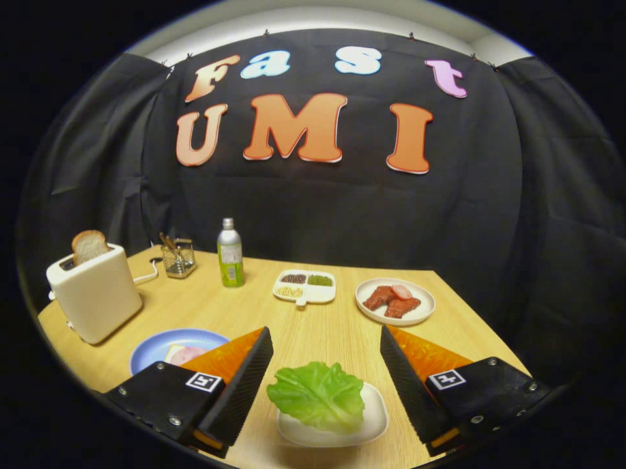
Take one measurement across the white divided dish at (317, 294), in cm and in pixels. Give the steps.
True span ≈ 15.5 cm
Edges: (273, 285), (335, 291)
Span in the image = √((335 - 273)² + (291 - 285)²) = 62 px
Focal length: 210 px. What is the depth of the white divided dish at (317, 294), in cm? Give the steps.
Distance from the camera = focal length · true span / span in the image = 210 · 15.5 / 62 = 52.5 cm
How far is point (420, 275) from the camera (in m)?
0.65
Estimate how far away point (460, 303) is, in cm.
47.2
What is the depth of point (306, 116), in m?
0.60
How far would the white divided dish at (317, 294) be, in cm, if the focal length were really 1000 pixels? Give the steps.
Distance from the camera = focal length · true span / span in the image = 1000 · 15.5 / 62 = 250.0 cm
